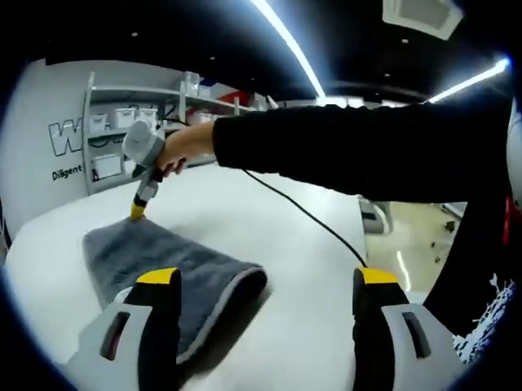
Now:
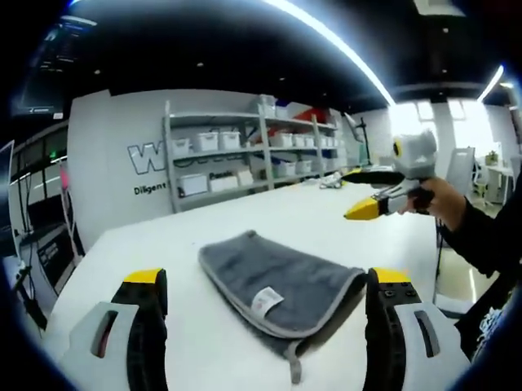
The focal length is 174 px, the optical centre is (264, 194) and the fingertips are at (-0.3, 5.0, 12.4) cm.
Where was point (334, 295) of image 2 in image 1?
[213, 302]
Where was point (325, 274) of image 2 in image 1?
[206, 270]
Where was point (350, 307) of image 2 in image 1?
[246, 316]
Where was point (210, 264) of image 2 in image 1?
[88, 254]
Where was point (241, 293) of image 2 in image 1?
[108, 290]
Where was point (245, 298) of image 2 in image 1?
[110, 297]
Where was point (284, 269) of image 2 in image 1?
[158, 262]
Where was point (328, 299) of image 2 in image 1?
[205, 308]
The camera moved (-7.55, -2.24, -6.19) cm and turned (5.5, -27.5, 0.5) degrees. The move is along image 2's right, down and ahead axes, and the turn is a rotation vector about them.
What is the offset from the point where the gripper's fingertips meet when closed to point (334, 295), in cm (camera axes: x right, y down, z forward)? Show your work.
Same point in image 1: (213, 302)
Lens distortion: too large to triangulate
Depth ≈ 18.5 cm
Right of the camera ≈ 9.2 cm
Down from the camera ≈ 13.1 cm
From the fingertips = (right, down, depth) - fingertips = (9.2, 13.1, 18.5) - (-0.3, 5.0, 12.4) = (9.5, 8.1, 6.1) cm
Between the fingers? no
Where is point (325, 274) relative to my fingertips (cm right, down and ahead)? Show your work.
Same point in image 1: (206, 270)
Lens distortion: too large to triangulate
Depth ≈ 24.5 cm
Right of the camera ≈ 9.9 cm
Down from the camera ≈ 12.7 cm
From the fingertips = (right, down, depth) - fingertips = (9.9, 12.7, 24.5) - (-0.3, 5.0, 12.4) = (10.2, 7.7, 12.1) cm
Between the fingers? no
